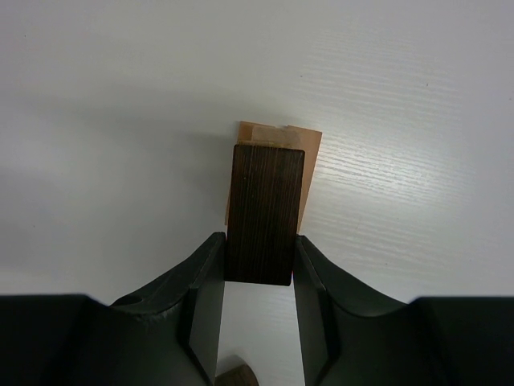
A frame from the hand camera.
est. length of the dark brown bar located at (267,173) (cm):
5.8
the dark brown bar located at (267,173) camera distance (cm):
13.1
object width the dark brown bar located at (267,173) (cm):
2.8
